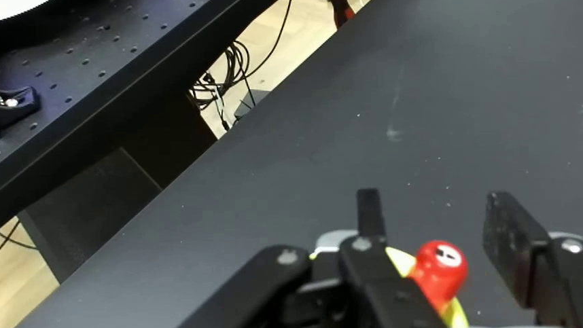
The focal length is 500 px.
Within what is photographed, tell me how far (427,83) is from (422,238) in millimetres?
132

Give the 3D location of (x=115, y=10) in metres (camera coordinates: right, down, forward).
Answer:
(-0.150, -0.133, 0.450)

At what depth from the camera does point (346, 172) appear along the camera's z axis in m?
0.344

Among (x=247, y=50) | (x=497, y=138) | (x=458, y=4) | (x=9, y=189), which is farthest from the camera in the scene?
(x=247, y=50)

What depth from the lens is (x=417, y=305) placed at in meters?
0.092

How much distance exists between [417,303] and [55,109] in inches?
13.95

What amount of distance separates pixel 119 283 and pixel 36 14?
288 millimetres

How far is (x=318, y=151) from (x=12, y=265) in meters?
1.547

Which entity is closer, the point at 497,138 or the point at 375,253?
the point at 375,253

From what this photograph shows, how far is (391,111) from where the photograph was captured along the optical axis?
365mm

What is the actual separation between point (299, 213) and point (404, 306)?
0.801 feet

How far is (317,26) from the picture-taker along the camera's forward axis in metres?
1.723

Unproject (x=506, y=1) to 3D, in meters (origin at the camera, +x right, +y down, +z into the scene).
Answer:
(0.178, -0.135, 0.396)

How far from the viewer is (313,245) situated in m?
0.317

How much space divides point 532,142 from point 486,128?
1.26 inches

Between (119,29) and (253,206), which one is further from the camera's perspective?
(119,29)

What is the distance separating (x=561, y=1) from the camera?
0.375 metres

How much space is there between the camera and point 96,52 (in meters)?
0.415

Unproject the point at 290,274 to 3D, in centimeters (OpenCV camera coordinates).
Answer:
(0.0, 2.5, 11.3)

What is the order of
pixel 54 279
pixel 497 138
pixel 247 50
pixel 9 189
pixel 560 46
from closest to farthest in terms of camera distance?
pixel 497 138
pixel 560 46
pixel 9 189
pixel 54 279
pixel 247 50

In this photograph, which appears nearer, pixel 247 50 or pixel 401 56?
pixel 401 56

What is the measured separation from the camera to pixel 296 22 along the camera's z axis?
1.780 meters

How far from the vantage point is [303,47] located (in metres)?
1.674
